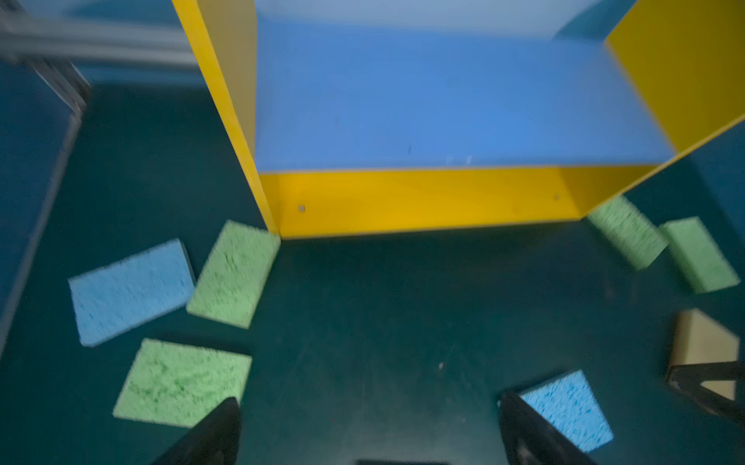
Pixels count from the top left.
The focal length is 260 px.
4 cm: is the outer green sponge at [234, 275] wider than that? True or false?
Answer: true
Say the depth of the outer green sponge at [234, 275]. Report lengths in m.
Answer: 0.319
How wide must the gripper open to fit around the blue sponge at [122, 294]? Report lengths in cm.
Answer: 7.7
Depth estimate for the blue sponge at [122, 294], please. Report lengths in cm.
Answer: 30.1
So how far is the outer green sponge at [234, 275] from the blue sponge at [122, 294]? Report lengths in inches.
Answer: 4.8
